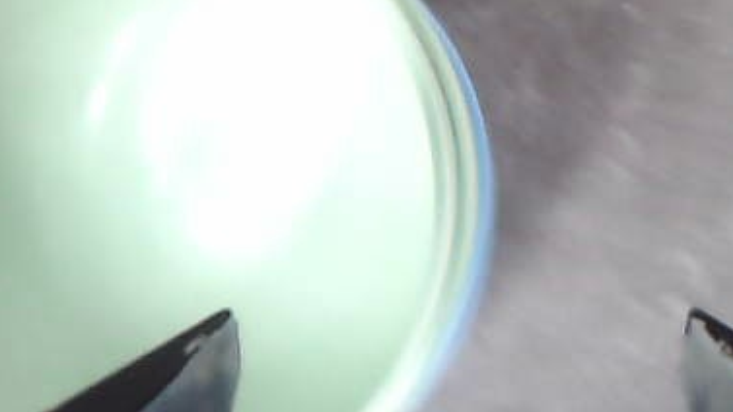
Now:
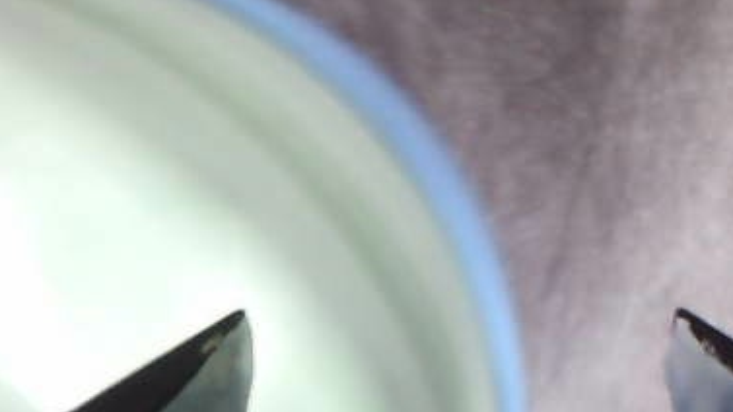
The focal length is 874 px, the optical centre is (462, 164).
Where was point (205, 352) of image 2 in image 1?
on the gripper
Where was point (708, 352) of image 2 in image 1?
on the gripper
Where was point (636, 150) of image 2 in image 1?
out of view
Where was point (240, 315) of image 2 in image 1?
on the gripper
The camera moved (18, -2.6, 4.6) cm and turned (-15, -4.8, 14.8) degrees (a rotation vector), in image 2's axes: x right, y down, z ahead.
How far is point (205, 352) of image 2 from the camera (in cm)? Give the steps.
Match in image 1: it moves with the camera, so can't triangulate
Estimated depth ≈ 11.2 cm
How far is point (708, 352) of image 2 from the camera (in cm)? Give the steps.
Match in image 1: it moves with the camera, so can't triangulate
Estimated depth ≈ 11.5 cm
